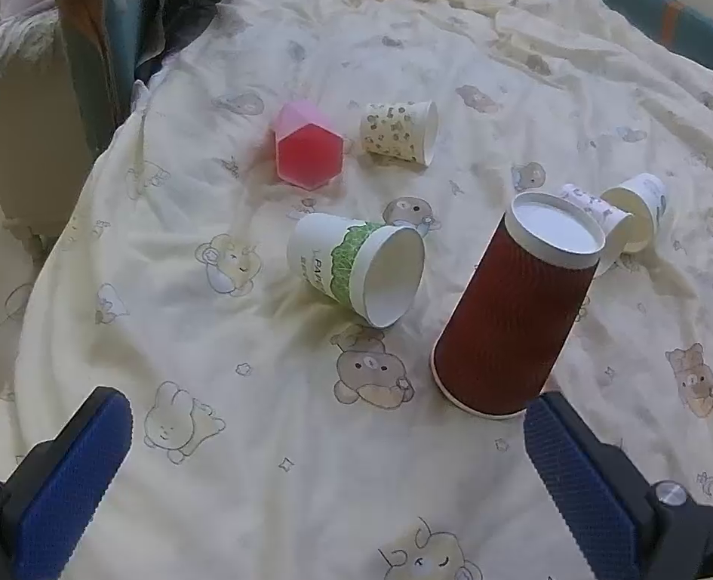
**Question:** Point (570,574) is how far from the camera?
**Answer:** Looks like 21.0 centimetres.

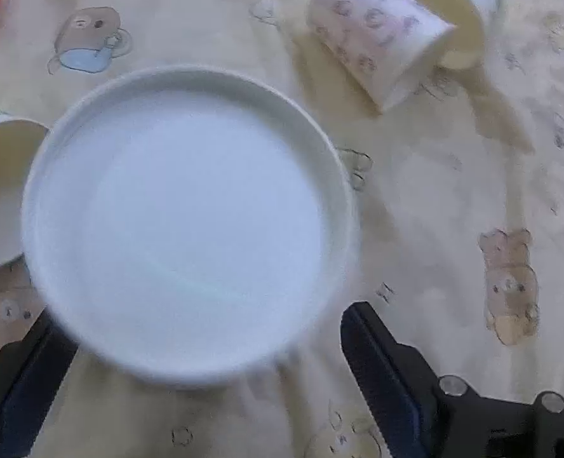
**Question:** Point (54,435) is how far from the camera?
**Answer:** Looks like 14.0 centimetres.

